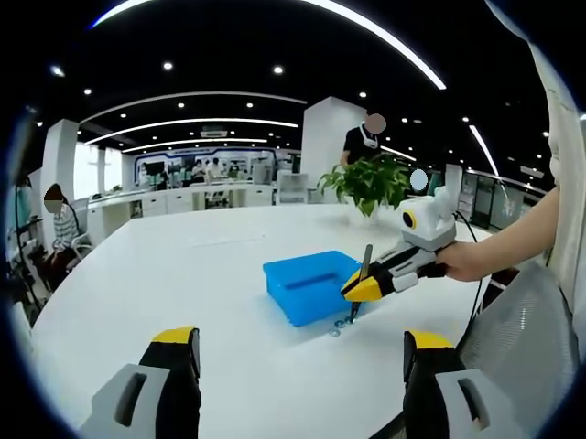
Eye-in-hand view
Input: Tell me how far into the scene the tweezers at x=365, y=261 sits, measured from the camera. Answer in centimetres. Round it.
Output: Looks like 25 cm.
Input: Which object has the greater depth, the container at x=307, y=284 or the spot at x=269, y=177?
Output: Farther: the spot at x=269, y=177
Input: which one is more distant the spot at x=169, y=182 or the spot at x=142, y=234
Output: It's the spot at x=169, y=182.
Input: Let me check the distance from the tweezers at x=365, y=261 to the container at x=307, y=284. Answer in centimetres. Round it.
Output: I'd say 15 cm.
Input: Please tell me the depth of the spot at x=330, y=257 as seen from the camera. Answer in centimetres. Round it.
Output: Its depth is about 40 cm.
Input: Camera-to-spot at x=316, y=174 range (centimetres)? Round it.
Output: That's 349 cm.
